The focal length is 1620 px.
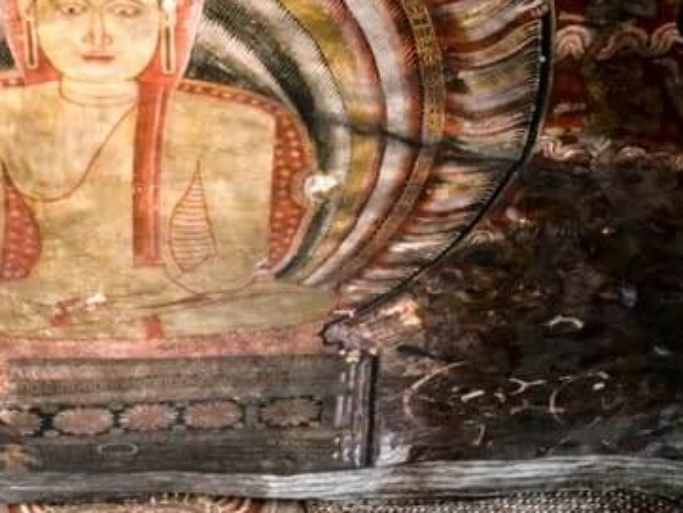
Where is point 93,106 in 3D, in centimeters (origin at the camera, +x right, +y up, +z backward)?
(-94, 57, -611)

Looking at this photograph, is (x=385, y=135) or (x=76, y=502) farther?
(x=76, y=502)

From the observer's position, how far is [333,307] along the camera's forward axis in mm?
7491

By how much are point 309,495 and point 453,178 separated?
337 centimetres

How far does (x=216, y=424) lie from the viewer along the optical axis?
8.44 m

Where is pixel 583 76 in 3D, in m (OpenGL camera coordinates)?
(0.87, 0.66, -6.07)

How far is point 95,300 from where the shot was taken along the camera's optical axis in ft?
24.0

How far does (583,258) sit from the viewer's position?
7121 mm

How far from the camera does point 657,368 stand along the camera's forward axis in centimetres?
797

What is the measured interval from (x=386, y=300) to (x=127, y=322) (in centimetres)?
120

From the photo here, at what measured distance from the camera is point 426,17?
19.0 ft

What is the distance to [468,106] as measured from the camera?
6182mm

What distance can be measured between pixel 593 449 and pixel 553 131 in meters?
2.99

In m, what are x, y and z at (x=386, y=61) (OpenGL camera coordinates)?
(0.16, 0.71, -5.99)

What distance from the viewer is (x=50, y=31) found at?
226 inches

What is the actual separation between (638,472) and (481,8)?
13.6ft

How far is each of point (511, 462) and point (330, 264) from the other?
2.37 m

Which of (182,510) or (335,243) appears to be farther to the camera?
(182,510)

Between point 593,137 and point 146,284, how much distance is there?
6.89 feet

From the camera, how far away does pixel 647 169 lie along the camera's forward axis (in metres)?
6.55
